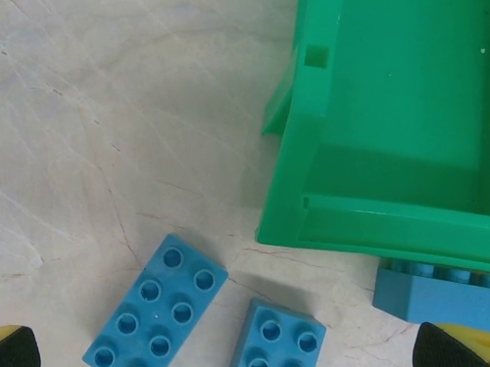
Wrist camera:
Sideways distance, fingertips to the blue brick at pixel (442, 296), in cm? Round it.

Right: 9 centimetres.

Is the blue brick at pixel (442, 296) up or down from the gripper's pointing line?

Down.

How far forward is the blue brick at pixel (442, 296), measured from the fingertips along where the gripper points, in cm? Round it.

5 centimetres.

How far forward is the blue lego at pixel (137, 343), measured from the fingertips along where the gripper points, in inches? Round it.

2 inches.

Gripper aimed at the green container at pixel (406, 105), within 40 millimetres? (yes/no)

No.

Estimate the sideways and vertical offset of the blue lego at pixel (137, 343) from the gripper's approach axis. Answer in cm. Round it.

Left: 4 centimetres / down: 5 centimetres.

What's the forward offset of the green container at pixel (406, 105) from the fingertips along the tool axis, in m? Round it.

0.12 metres.

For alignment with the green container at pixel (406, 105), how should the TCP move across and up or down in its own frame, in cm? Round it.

Right: 9 centimetres / up: 3 centimetres.

